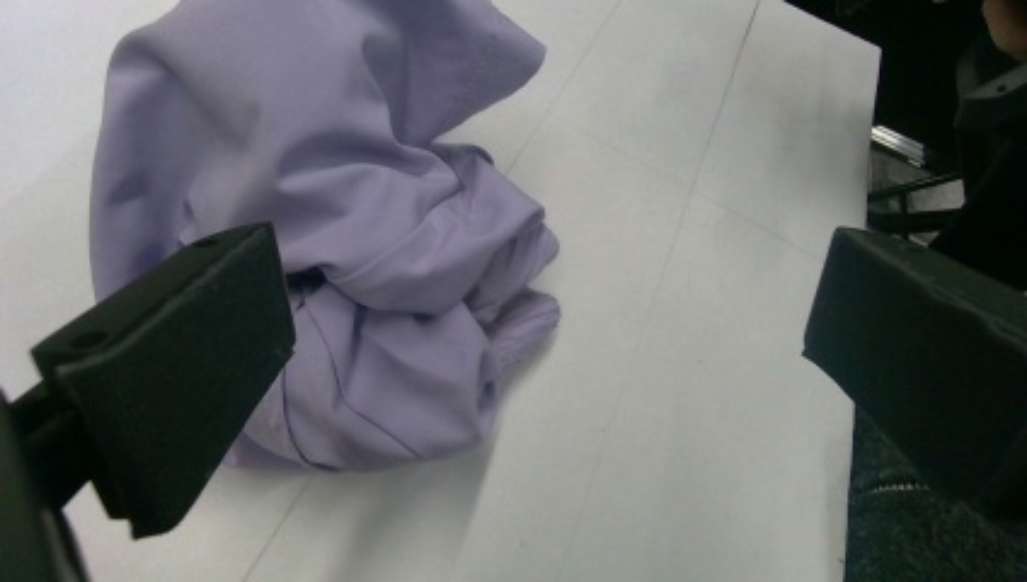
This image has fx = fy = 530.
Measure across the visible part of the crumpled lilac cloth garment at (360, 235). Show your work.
True size ≈ 14.5 cm
Endpoints: (90, 235), (553, 235)
Apparent size = 553 − 90 = 463 px
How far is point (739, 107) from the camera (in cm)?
34.3
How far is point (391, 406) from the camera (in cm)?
14.9
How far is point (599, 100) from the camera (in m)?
0.31
